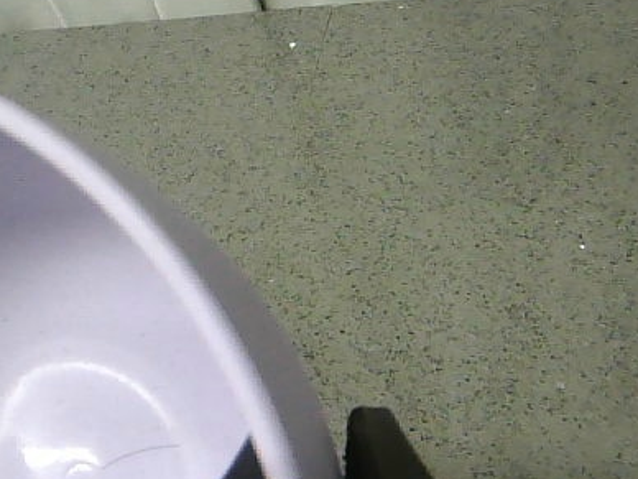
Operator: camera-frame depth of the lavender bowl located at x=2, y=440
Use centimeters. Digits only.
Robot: 16.3
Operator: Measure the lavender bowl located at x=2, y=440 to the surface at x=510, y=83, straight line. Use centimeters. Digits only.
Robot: 48.4
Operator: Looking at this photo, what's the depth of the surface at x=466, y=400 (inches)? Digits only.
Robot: 17.0
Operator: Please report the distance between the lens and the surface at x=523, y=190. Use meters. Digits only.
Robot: 0.514
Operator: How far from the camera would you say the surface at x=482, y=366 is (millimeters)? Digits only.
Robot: 443
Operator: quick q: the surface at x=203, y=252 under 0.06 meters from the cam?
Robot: No
